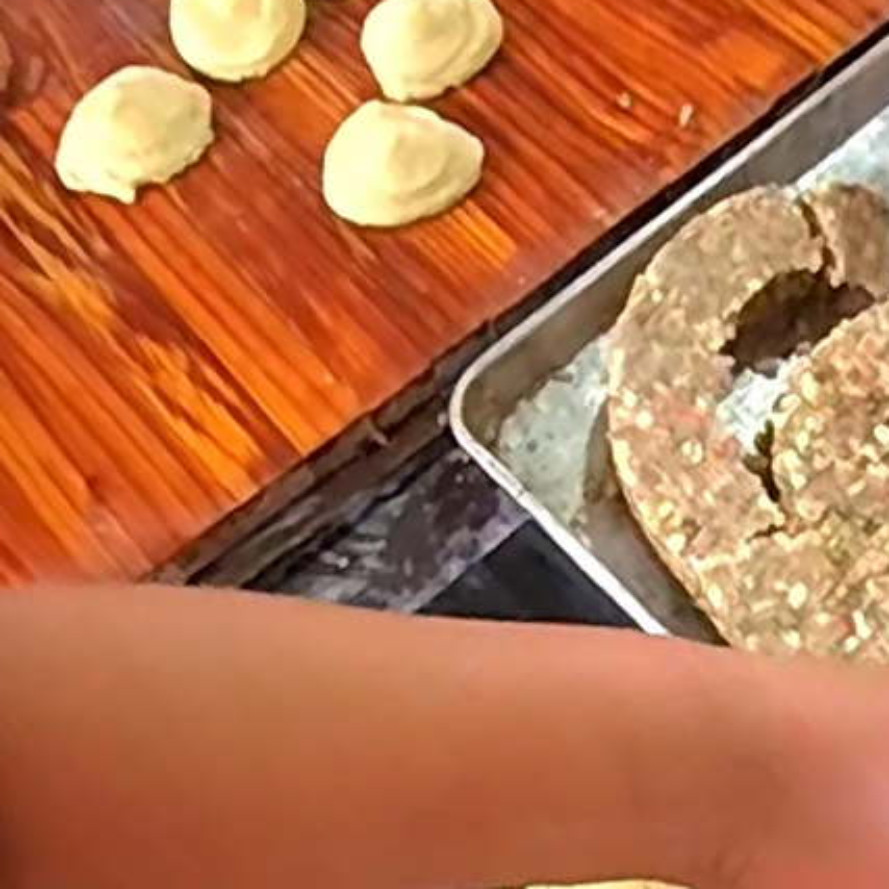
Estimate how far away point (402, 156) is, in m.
0.726
